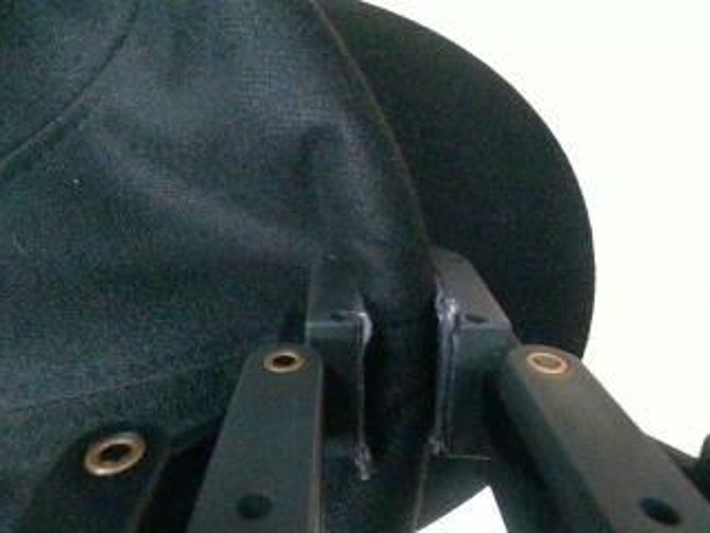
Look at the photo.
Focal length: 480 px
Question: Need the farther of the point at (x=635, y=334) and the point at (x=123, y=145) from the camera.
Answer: The point at (x=635, y=334)

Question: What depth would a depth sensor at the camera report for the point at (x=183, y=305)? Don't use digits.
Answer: One hundred thirty-eight millimetres

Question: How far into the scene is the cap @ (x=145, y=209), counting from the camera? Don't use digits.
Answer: One hundred forty-eight millimetres

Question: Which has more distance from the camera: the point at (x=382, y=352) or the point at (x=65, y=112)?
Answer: The point at (x=65, y=112)

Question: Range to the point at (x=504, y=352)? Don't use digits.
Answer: Eighty millimetres

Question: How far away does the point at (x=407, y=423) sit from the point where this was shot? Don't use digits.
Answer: Ninety-one millimetres

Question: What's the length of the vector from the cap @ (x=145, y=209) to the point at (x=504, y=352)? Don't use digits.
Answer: One hundred seventeen millimetres

